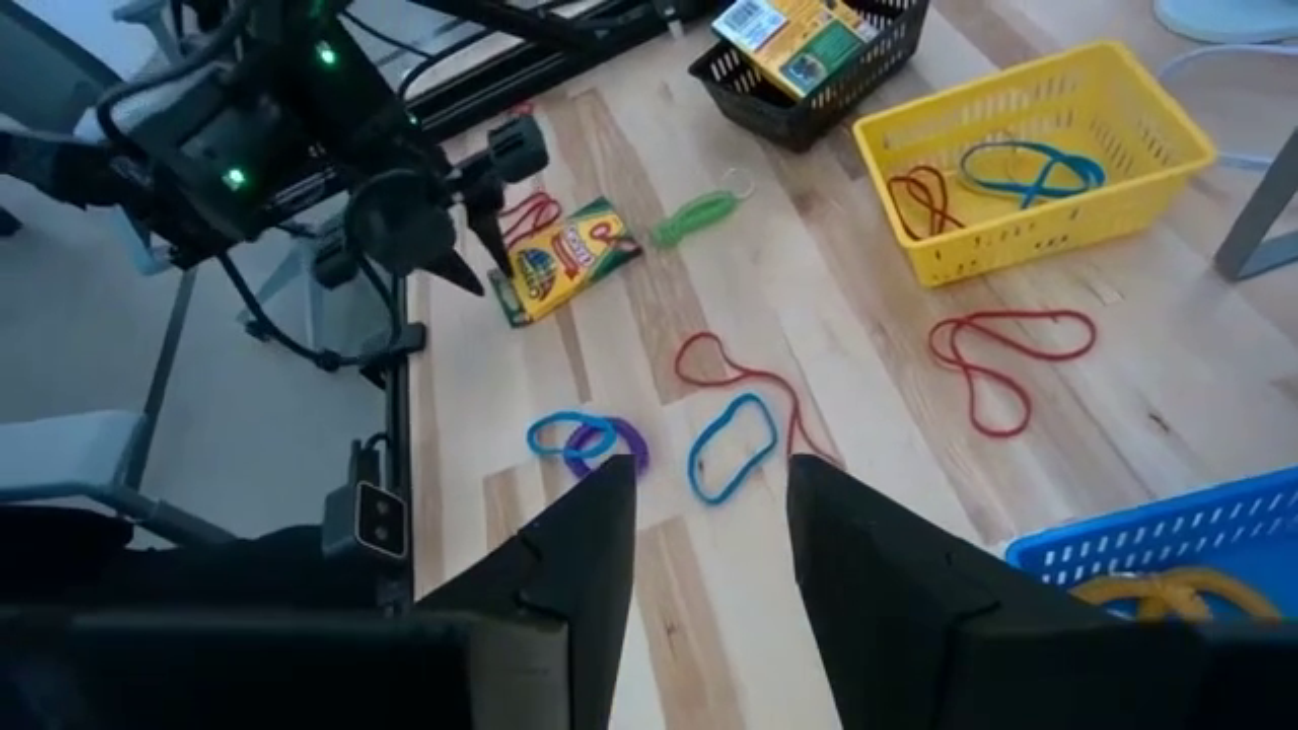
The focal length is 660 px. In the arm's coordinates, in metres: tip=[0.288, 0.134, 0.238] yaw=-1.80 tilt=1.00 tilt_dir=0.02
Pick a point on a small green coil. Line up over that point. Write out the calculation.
Small green coil: at (694, 211)
Spot straight below the gripper: (863, 695)
Error right in the picture: about -0.067 m
Error up in the picture: about 0.335 m
Picture right, in the arm's axes = (cos(yaw), sin(yaw)) = (cos(-1.80), sin(-1.80)) = (-0.227, -0.974)
Picture up, in the arm's axes = (-sin(yaw), cos(yaw)) = (0.974, -0.227)
Move = error right * picture right + error up * picture up = -0.067 * (-0.227, -0.974) + 0.335 * (0.974, -0.227) = (0.341, -0.011) m
Goal = tip + move = (0.288, 0.134) + (0.341, -0.011) = (0.629, 0.123) m
Length of the move = sqrt(0.341^2 + (-0.011)^2) = 0.341 m
Lined up before the move (within 0.02 m)? 0.341 >= 0.02, so no
